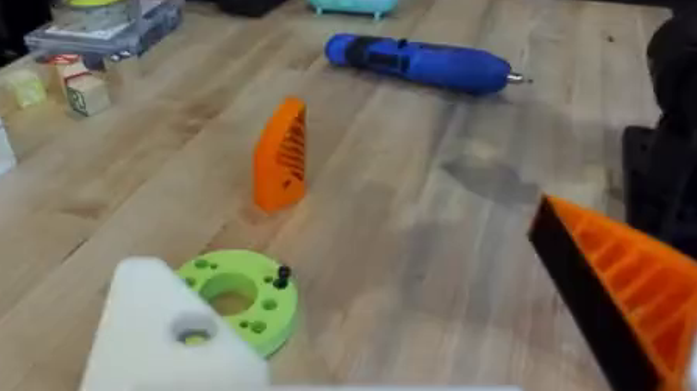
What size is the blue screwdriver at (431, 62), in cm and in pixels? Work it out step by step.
Physical size: about 21.9 cm
Edges: (329, 40), (521, 82)
Apparent size = sqrt((521 - 329)^2 + (82 - 40)^2) = 197 px
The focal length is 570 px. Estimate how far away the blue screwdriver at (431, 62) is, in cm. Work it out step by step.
Depth = focal length * physical size / apparent size = 570 * 21.9 / 197 = 63.4 cm
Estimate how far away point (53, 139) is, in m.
0.567
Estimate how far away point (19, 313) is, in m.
0.384
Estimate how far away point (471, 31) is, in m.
0.754
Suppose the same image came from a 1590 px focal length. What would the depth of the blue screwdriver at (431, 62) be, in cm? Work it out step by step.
Depth = focal length * physical size / apparent size = 1590 * 21.9 / 197 = 176.8 cm
